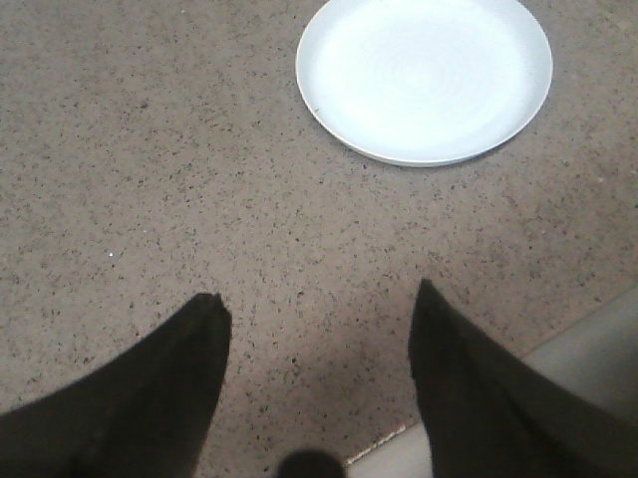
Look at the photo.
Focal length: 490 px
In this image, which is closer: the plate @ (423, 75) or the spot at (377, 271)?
the spot at (377, 271)
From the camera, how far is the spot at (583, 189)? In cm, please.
around 32.2 cm
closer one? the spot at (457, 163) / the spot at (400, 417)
the spot at (400, 417)
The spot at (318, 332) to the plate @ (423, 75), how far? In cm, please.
around 20.7 cm
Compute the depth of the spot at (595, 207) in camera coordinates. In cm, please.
around 31.6 cm
